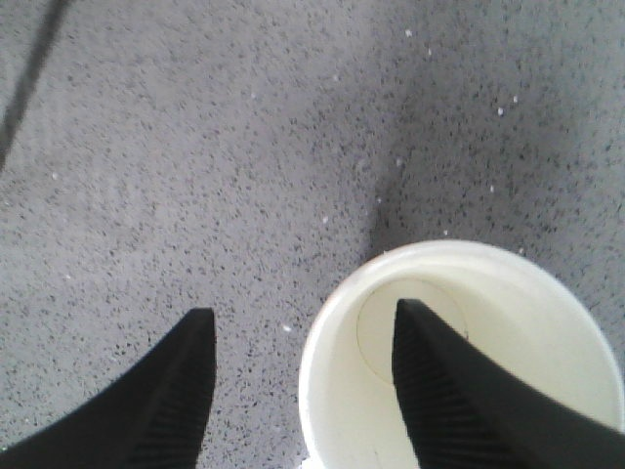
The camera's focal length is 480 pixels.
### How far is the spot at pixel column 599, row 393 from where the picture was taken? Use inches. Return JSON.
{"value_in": 5.4}

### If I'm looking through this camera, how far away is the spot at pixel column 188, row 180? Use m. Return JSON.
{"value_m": 0.284}

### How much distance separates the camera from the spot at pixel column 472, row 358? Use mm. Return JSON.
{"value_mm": 89}

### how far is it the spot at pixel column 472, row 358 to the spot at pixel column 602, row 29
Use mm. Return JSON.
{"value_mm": 272}

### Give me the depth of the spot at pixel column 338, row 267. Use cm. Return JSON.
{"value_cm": 27.1}

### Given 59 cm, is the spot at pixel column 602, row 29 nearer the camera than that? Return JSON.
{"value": true}

